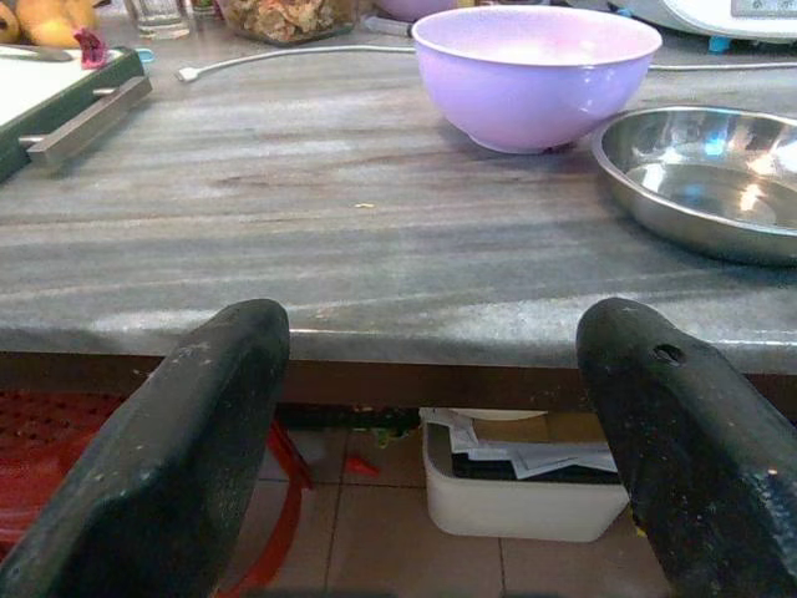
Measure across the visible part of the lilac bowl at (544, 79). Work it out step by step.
Physical size: about 11.5 cm
Endpoints: (422, 79), (641, 79)
Apparent size = 641 - 422 = 219 px
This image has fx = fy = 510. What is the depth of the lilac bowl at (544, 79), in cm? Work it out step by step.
Distance from the camera = focal length * physical size / apparent size = 510 * 11.5 / 219 = 26.8 cm
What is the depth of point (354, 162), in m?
0.299
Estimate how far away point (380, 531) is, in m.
0.841
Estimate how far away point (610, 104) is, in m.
0.259
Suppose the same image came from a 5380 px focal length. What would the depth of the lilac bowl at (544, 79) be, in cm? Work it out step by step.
Distance from the camera = focal length * physical size / apparent size = 5380 * 11.5 / 219 = 282.5 cm
